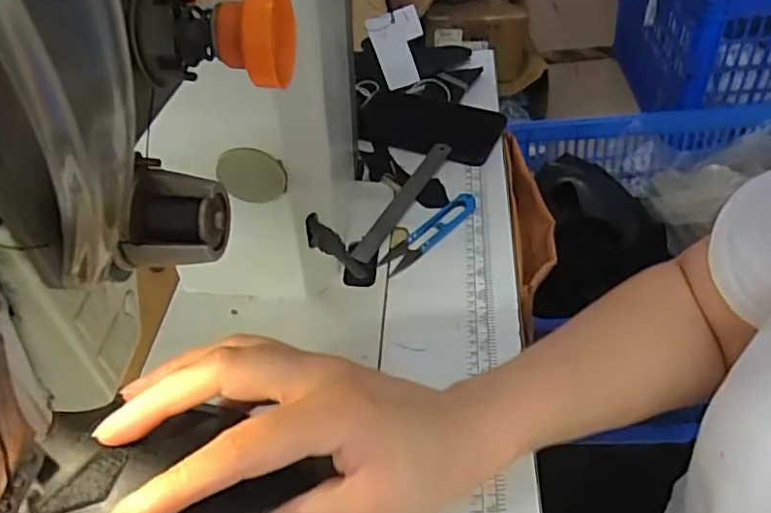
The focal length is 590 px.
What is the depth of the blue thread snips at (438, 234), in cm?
54.7
